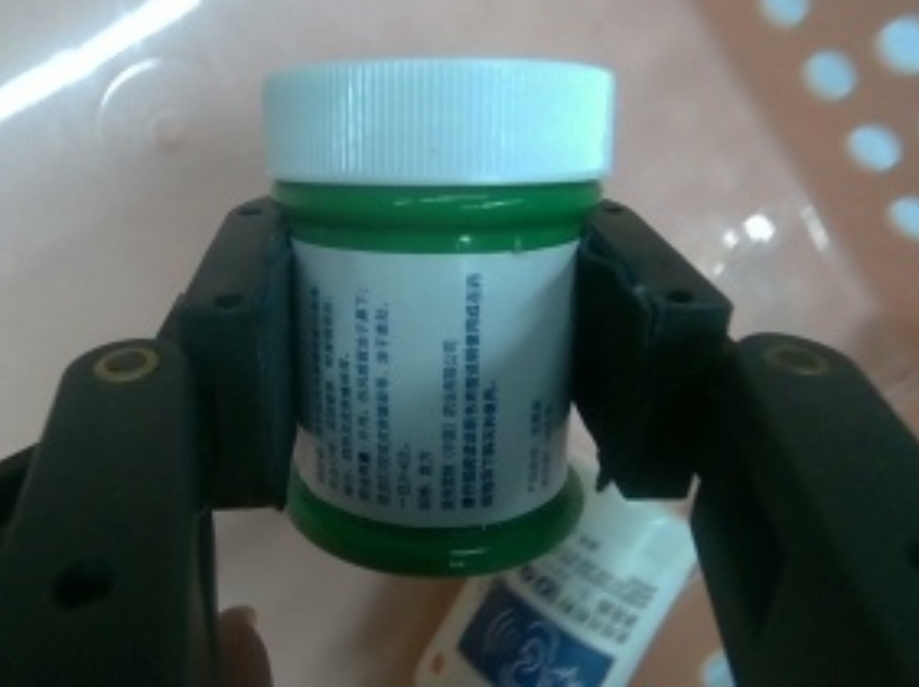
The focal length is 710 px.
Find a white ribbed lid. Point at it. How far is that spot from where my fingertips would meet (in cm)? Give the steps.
Where the fingertips would meet: at (419, 266), depth ≈ 10.8 cm
White ribbed lid: at (448, 122), depth ≈ 8.0 cm
Forward = object depth - fingertip depth = 8.0 - 10.8 = -2.8 cm
Right of the fingertips ≈ 0.2 cm
Down from the fingertips ≈ -1.5 cm
Straight-line distance = sqrt(forward^2 + right^2 + down^2) = sqrt((-2.8)^2 + 0.2^2 + (-1.5)^2) = 3.2 cm
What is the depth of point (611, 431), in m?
0.086
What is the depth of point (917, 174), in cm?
11.8
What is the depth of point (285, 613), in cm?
13.6
